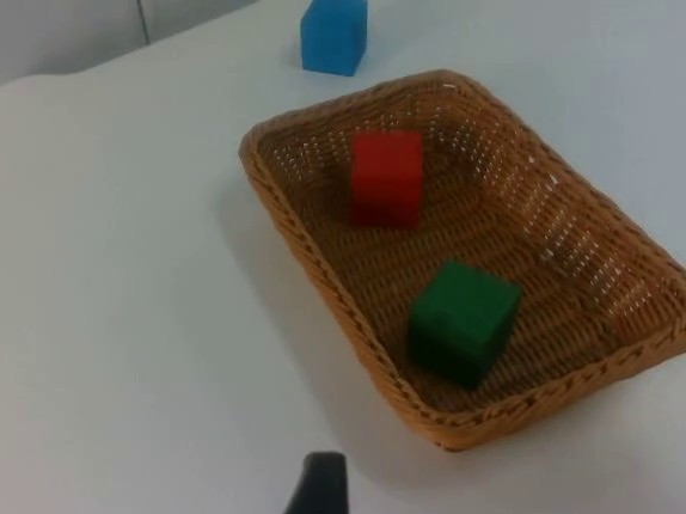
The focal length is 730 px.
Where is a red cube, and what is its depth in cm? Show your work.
Pixel: (385, 178)
Edges: (383, 226), (389, 131)
Size in pixels = √((389 − 383)² + (226 − 131)²) = 95 px
True size ≈ 6.9 cm
Distance from the camera = focal length × true size ÷ size in pixels = 730 × 6.9 ÷ 95 = 53.0 cm
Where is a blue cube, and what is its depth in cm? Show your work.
Pixel: (336, 34)
Edges: (300, 38), (366, 38)
Size in pixels = 366 − 300 = 66 px
True size ≈ 6.2 cm
Distance from the camera = focal length × true size ÷ size in pixels = 730 × 6.2 ÷ 66 = 68.6 cm
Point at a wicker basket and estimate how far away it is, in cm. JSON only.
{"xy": [316, 257], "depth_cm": 45.9}
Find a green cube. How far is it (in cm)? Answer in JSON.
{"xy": [463, 320], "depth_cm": 42.1}
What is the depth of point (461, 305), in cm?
42.9
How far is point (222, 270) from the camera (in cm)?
53.8
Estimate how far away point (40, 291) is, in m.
0.534
